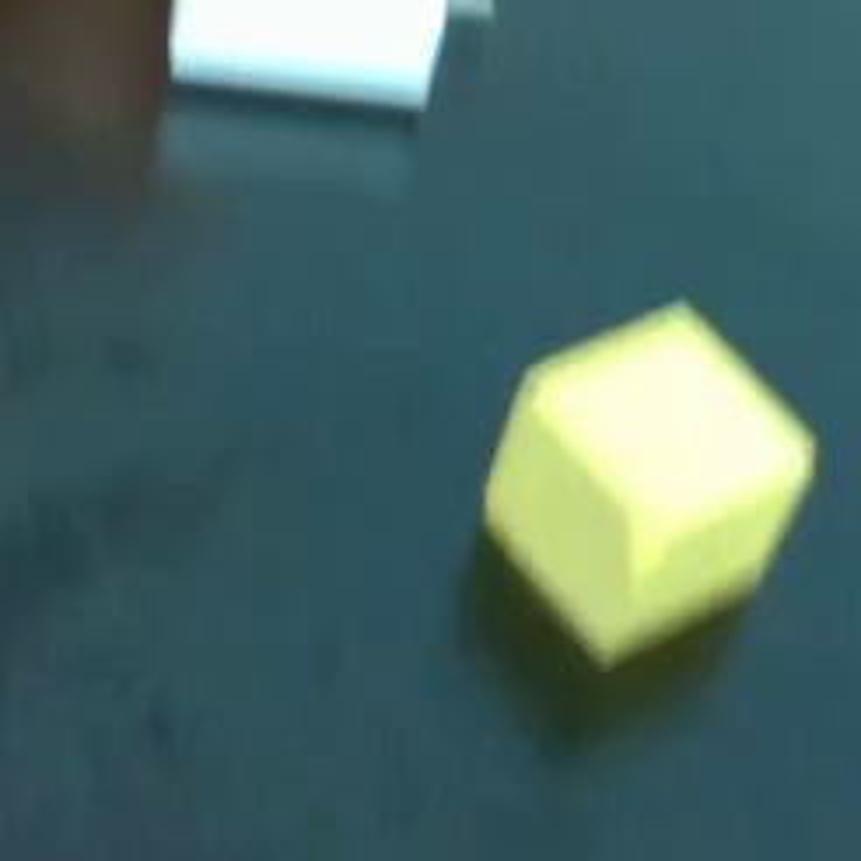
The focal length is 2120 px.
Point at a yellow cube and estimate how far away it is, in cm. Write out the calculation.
Position in the image: (649, 470)
Edge pixels: (522, 575), (762, 382)
Apparent span = √((762 - 522)² + (575 - 382)²) = 308 px
Real span ≈ 5.4 cm
Distance from the camera = focal length · real span / apparent span = 2120 · 5.4 / 308 = 37.2 cm
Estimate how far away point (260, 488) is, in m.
0.370
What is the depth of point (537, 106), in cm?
47.1
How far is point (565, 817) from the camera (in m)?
0.339
